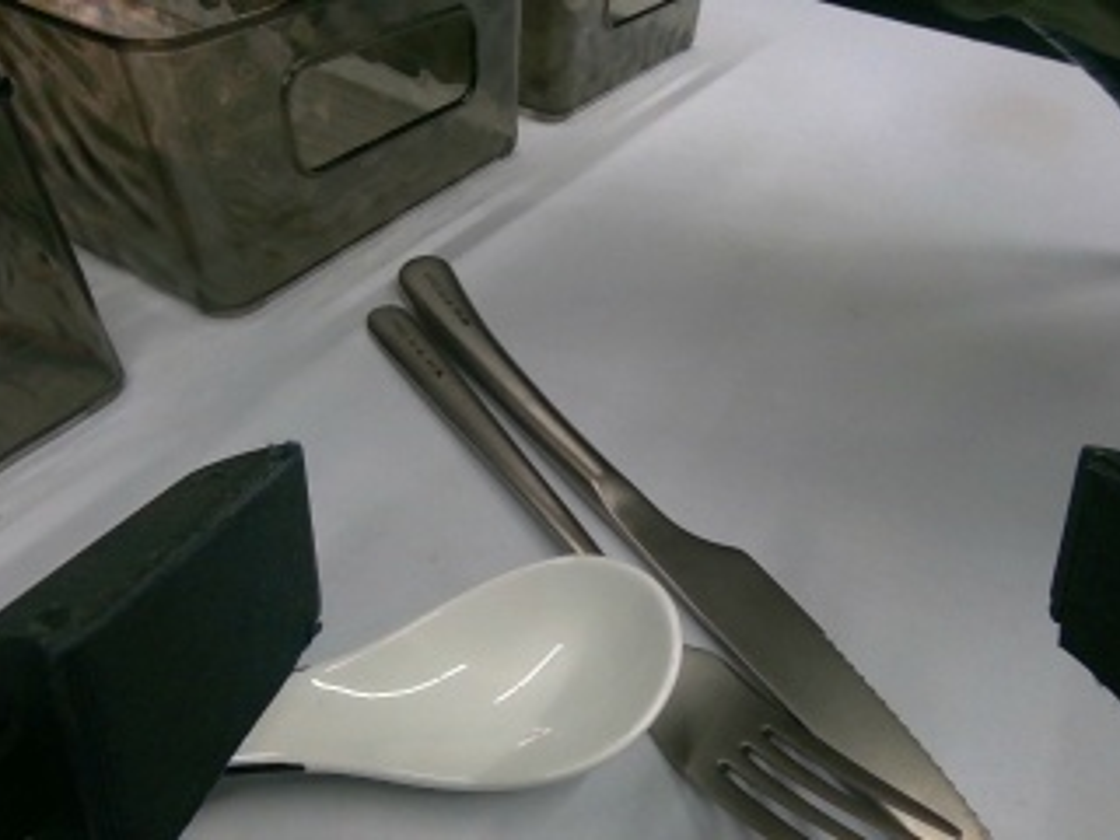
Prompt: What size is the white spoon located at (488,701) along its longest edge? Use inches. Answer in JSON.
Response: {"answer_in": 2.6}

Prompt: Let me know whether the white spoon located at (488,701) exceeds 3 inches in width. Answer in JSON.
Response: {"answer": false}

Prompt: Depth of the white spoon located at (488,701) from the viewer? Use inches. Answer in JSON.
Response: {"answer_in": 5.5}

